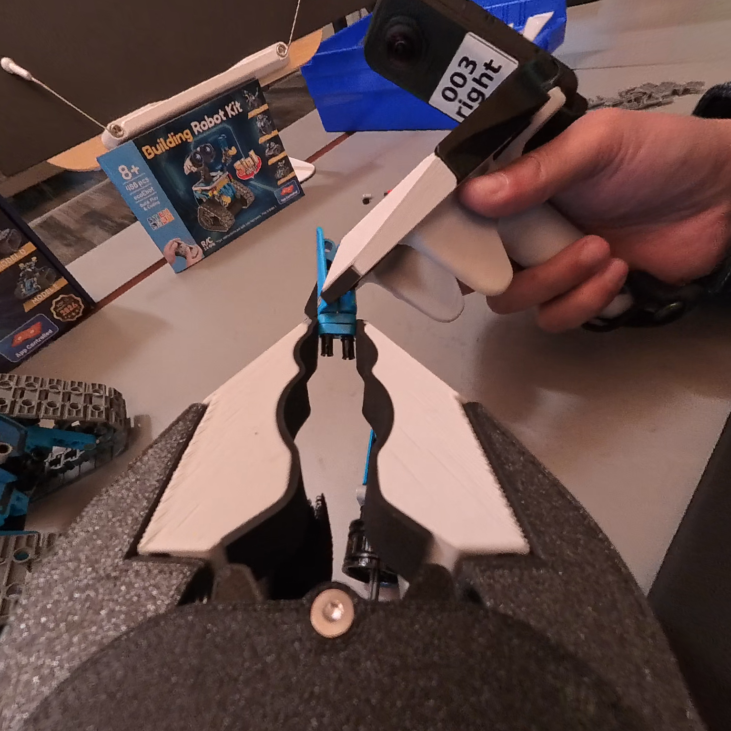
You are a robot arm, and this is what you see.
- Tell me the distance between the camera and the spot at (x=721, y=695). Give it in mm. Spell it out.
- One hundred twenty-eight millimetres.
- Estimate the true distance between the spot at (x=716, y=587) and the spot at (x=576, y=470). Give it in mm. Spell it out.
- Sixty-two millimetres.
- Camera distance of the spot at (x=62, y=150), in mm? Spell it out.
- Three hundred thirty-six millimetres.
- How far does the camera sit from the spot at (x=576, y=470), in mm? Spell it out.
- One hundred ninety-nine millimetres.
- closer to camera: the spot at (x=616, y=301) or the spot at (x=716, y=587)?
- The spot at (x=716, y=587).
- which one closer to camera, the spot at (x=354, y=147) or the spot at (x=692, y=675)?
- The spot at (x=692, y=675).
